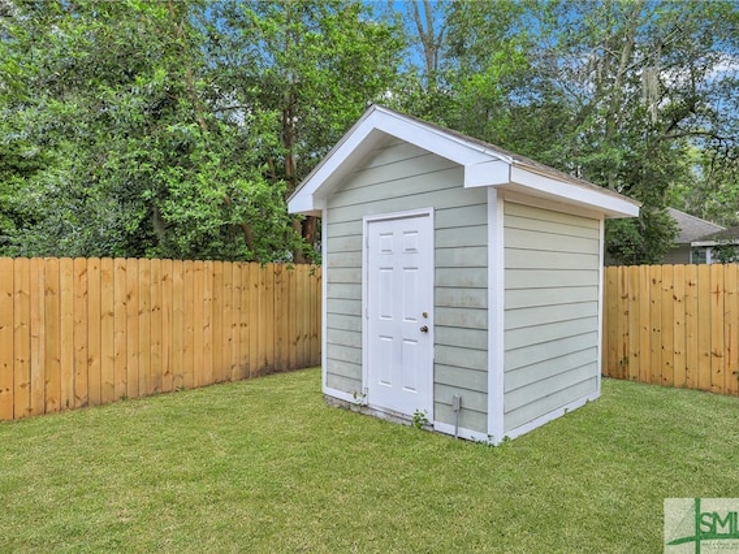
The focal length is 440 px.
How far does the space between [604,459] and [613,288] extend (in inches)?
130

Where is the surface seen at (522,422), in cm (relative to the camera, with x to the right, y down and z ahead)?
(128, 121, 363)

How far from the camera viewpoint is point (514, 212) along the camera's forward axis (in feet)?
11.7

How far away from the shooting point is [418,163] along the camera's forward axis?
153 inches

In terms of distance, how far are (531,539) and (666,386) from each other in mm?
4094

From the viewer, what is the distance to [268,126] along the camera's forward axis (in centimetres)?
663

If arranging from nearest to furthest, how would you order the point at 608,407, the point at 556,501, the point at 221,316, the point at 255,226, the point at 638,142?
the point at 556,501
the point at 608,407
the point at 221,316
the point at 255,226
the point at 638,142

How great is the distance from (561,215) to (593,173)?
255 inches

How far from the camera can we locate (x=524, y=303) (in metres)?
3.68

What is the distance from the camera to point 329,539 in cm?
224

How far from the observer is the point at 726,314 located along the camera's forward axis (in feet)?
15.8

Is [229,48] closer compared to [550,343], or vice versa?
[550,343]

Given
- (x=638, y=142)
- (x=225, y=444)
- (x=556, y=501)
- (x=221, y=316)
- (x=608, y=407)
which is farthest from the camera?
(x=638, y=142)

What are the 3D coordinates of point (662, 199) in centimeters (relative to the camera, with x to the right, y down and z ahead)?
(710, -187, 1039)

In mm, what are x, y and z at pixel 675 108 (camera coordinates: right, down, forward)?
(7341, -4034, 10286)

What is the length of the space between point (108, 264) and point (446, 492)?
4.11 meters

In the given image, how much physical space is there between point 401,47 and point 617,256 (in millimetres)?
7432

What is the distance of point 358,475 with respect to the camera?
9.66ft

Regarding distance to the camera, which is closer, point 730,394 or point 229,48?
point 730,394

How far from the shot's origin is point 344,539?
2239 millimetres

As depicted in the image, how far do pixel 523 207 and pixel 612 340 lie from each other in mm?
3249

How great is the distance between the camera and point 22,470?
10.0 ft

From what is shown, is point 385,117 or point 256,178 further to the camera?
point 256,178
